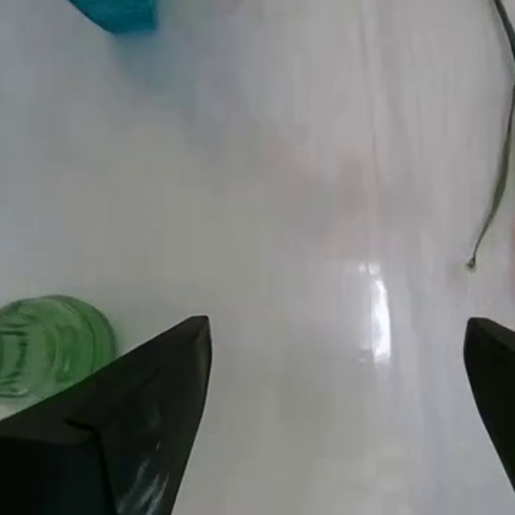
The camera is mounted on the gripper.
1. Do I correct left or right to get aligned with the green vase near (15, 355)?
To grasp the green vase near (15, 355), the jaws have to slide left.
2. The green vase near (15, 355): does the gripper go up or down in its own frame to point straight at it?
To aim directly at the green vase near (15, 355), the end effector must shift, in its own frame, down.
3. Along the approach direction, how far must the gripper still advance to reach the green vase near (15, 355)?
The approach-axis offset between the TCP and the green vase near (15, 355) is 10.6 cm.
